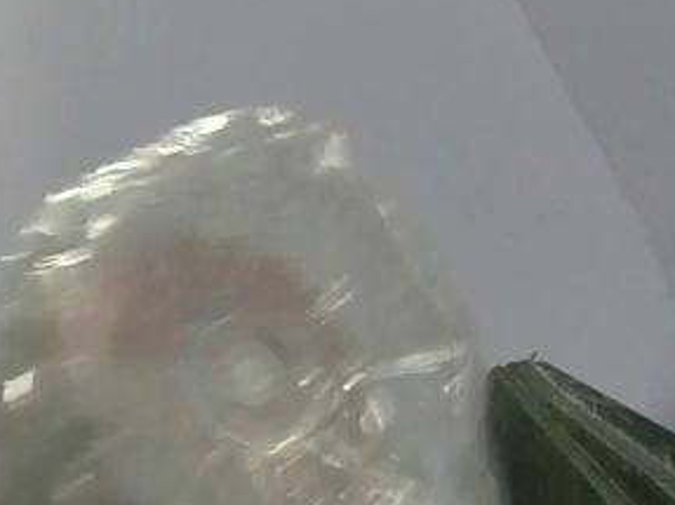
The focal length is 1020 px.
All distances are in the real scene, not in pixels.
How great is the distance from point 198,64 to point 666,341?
0.536 meters

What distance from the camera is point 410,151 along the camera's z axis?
36.77 inches

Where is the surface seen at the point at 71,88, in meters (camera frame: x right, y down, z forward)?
(-0.214, -0.132, 0.803)

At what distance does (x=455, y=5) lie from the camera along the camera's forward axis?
965mm

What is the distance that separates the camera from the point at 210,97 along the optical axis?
854 mm

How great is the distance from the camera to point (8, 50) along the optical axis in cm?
78.3

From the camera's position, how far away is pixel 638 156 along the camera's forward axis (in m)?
0.995

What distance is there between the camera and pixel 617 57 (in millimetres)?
949

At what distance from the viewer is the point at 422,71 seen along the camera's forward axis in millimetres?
945

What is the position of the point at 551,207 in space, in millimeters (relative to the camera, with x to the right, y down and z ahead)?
(199, -42, 995)

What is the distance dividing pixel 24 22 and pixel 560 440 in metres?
0.752

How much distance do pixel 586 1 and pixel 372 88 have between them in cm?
20.7

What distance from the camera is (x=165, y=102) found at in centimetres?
83.7

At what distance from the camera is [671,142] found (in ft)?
3.127

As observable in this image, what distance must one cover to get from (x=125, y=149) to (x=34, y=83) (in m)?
0.090

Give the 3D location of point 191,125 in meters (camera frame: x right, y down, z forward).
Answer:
(-0.123, -0.106, 0.846)
